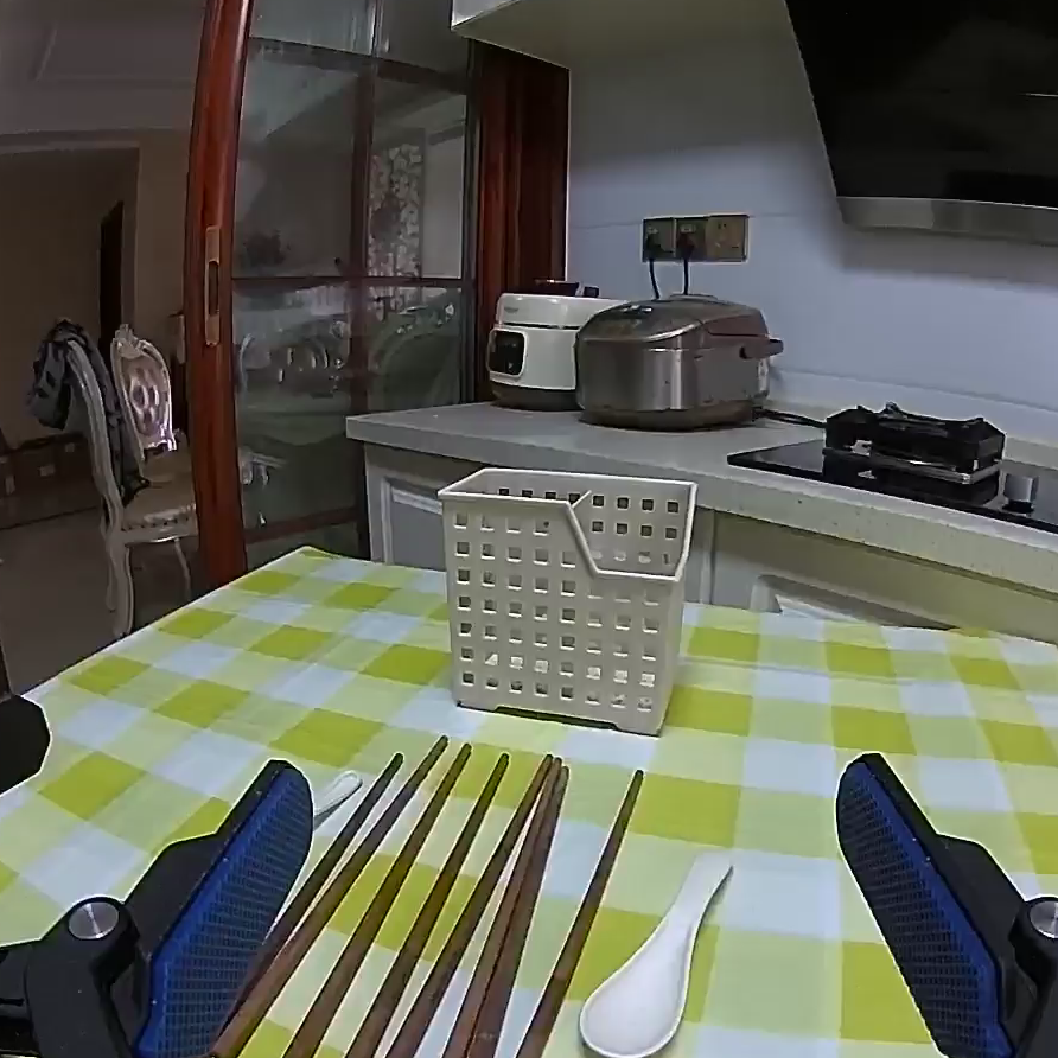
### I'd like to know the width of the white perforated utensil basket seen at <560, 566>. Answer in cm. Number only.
14.5

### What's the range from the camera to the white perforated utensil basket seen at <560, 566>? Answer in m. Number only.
0.432

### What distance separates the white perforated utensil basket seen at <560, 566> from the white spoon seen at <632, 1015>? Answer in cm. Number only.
26.0

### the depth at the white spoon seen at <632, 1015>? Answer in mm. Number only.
237

